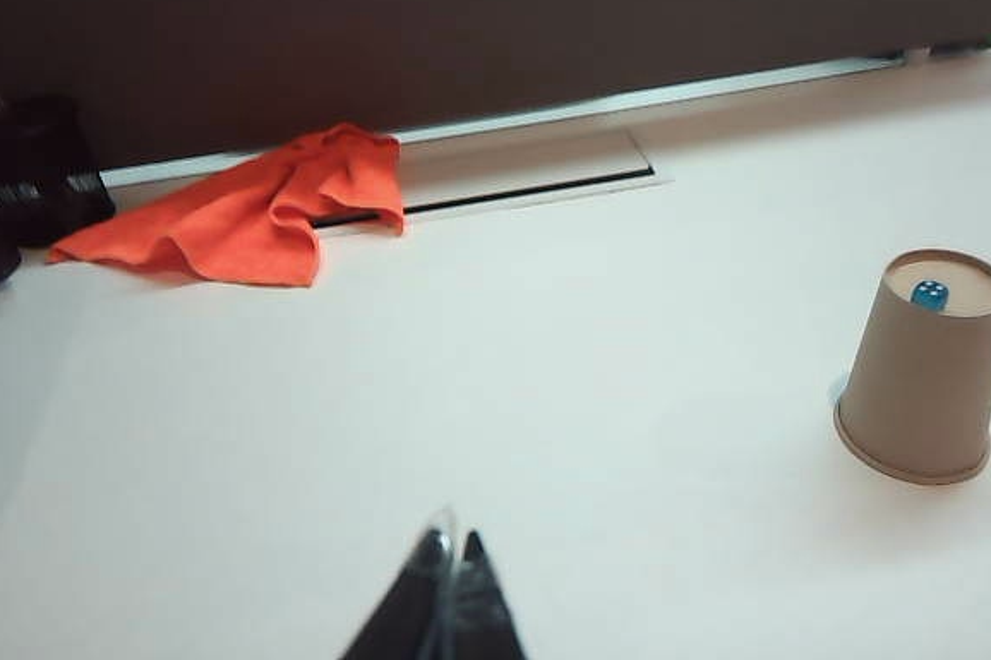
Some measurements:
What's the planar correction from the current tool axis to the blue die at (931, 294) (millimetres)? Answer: right 182 mm, down 101 mm
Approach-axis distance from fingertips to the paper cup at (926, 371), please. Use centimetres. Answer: 21.7 cm
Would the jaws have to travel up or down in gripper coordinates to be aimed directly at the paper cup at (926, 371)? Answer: down
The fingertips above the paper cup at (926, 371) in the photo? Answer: no
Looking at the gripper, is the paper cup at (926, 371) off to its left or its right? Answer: right
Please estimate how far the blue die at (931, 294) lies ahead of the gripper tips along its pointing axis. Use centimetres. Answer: 22.3 cm
